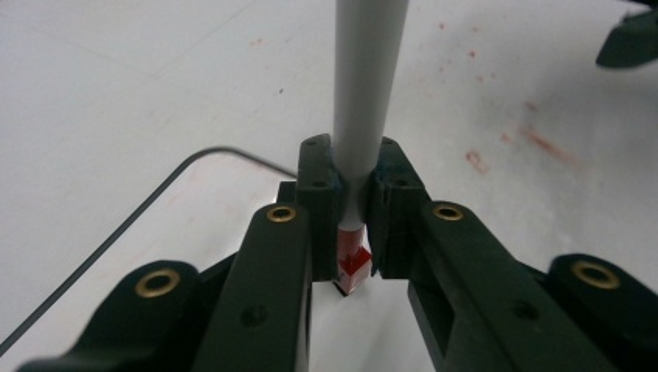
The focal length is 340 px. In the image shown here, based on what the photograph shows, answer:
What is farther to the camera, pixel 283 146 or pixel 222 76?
pixel 222 76

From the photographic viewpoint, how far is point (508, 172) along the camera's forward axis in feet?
0.58

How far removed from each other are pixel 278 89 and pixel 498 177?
5.29 inches

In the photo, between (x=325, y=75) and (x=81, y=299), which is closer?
(x=81, y=299)

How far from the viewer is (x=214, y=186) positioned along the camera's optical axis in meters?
0.16

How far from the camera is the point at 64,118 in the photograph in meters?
0.18

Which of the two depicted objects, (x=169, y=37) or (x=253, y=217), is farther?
(x=169, y=37)

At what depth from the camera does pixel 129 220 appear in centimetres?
14.5

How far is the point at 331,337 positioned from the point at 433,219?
0.07 meters

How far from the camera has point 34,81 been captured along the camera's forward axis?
19.6 cm

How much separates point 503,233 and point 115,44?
0.26 m

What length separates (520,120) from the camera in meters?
0.20

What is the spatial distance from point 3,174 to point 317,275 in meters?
0.17

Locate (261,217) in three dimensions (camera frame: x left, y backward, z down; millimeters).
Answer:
(15, -76, 7)

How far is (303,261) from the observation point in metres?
0.06

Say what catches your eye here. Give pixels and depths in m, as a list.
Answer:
- grey rod (365,99): 0.073 m

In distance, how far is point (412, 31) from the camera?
25.4 cm

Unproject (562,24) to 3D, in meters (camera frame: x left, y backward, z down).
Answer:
(-0.193, -0.277, -0.135)
